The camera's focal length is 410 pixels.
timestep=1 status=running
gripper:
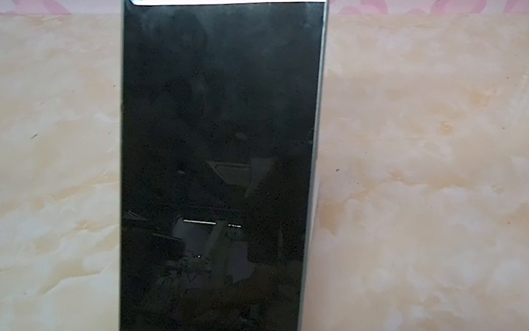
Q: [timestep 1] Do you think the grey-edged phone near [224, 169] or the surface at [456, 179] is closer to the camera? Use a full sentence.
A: Between the grey-edged phone near [224, 169] and the surface at [456, 179], the one that comes first in depth is the grey-edged phone near [224, 169].
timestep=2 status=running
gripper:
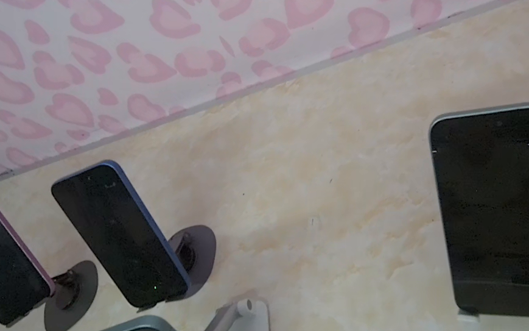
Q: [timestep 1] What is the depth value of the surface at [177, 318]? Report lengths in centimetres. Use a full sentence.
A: The surface at [177, 318] sits 16.8 cm from the camera.
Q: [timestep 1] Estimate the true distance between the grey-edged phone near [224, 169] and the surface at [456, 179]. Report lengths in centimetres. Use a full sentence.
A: Measured point to point, the grey-edged phone near [224, 169] and the surface at [456, 179] are 16.7 cm apart.
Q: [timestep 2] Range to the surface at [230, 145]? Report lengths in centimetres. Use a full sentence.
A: The estimated depth of the surface at [230, 145] from the camera is 55.8 cm.
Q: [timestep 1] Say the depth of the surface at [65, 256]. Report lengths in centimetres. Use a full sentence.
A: The photo places the surface at [65, 256] at a depth of 23.7 cm.
